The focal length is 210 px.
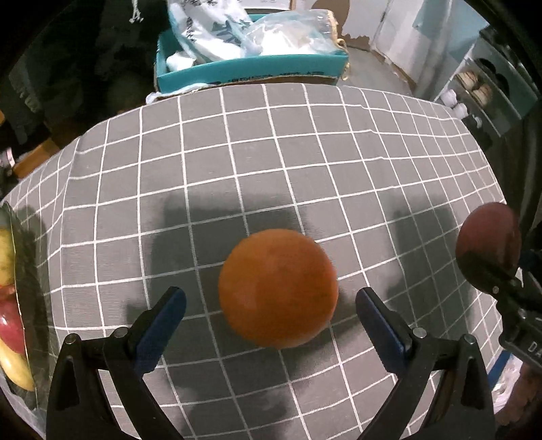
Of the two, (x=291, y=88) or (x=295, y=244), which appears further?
(x=291, y=88)

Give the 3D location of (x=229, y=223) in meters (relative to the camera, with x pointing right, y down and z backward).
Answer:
(-0.029, -0.004, -0.148)

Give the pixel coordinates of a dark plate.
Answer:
(20, 281)

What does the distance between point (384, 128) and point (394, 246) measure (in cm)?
13.6

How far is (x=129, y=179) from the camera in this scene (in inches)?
5.56

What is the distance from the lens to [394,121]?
196 mm

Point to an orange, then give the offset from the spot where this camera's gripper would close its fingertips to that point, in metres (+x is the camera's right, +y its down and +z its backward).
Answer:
[278,288], offset (0.004, -0.009, 0.043)

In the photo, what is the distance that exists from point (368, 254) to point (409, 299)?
0.199 ft

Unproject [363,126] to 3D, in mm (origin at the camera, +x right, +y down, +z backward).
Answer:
(101, -109, -186)

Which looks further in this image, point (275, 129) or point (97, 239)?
point (275, 129)

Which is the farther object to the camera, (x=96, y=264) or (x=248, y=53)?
(x=248, y=53)

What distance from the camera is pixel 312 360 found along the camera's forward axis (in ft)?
0.405

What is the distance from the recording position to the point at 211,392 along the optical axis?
0.105 metres

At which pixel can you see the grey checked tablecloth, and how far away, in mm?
[271,152], 168 mm

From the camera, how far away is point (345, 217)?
0.535 ft

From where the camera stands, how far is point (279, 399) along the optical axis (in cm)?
10.9

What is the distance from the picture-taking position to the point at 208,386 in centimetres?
10.6

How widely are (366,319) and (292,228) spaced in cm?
8.5

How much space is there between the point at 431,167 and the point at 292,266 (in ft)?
0.777

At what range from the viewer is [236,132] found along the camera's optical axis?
0.166m
